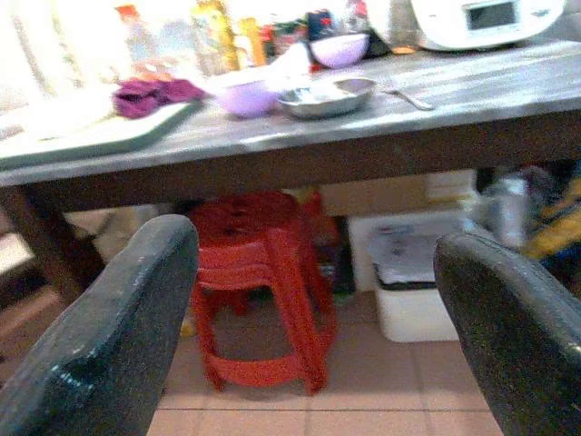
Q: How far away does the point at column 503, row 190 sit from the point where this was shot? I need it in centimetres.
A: 100.2
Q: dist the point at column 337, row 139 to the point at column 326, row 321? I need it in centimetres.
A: 67.8
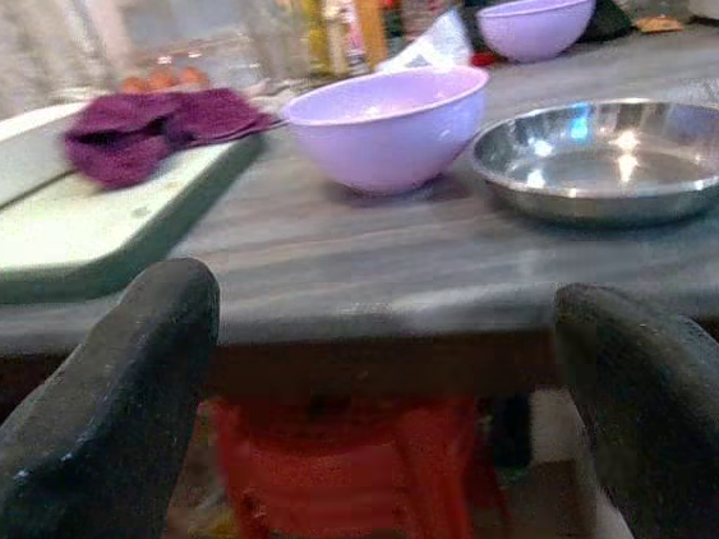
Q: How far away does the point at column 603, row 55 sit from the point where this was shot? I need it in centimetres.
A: 60.0
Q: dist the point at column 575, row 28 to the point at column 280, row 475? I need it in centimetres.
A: 60.2
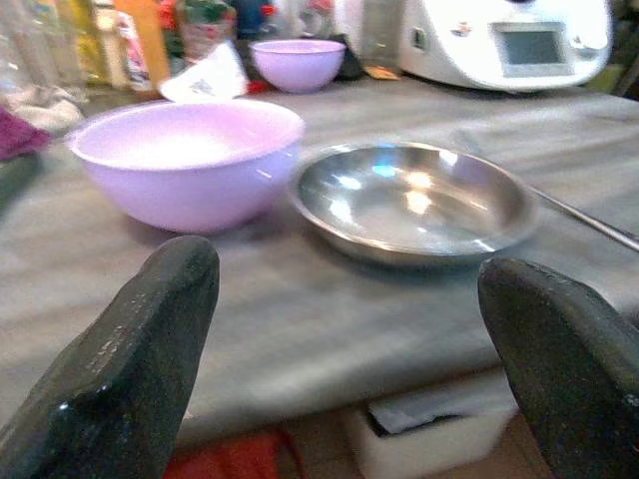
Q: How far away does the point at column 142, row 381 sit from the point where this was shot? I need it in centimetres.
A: 6.2
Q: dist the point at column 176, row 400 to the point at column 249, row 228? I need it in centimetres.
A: 21.0
